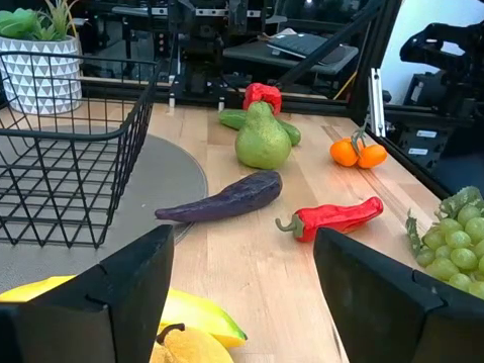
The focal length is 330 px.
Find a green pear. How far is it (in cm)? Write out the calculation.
Position in the image: (264, 145)
Edges: (254, 167), (274, 117)
Size in the image = sqrt((274 - 254)^2 + (167 - 117)^2) = 54 px
True size ≈ 7.8 cm
Distance = focal length * true size / size in the image = 330 * 7.8 / 54 = 47.7 cm
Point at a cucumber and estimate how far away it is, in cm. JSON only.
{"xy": [231, 116], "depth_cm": 61.7}
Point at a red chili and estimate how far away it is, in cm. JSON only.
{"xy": [340, 217], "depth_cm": 36.2}
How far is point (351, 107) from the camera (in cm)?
73.9
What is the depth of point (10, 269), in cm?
28.9
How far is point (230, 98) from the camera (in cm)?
73.0
